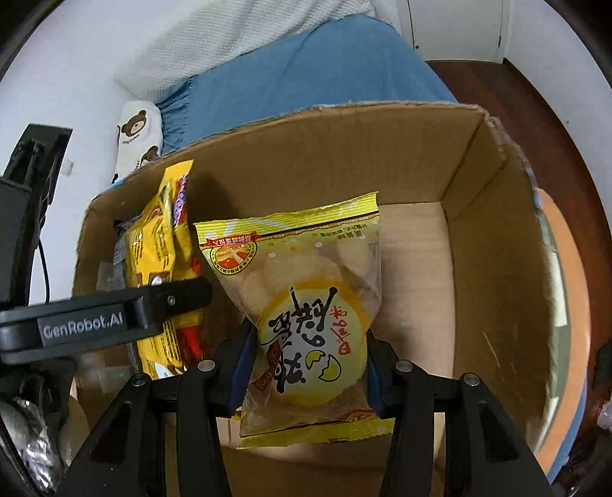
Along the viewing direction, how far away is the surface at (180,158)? 125 mm
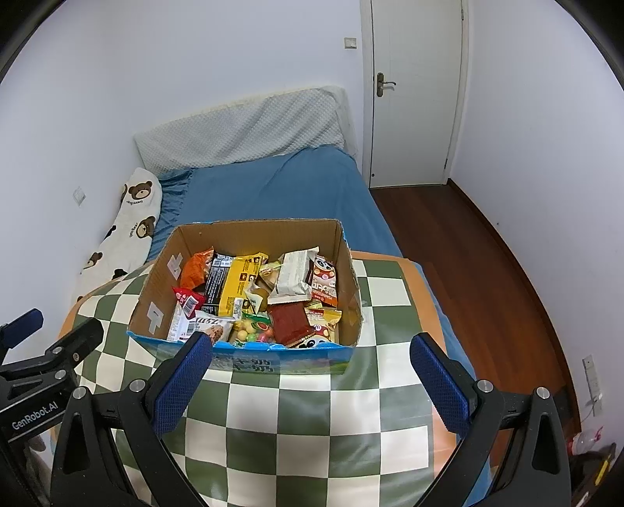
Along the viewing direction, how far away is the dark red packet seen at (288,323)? 359 mm
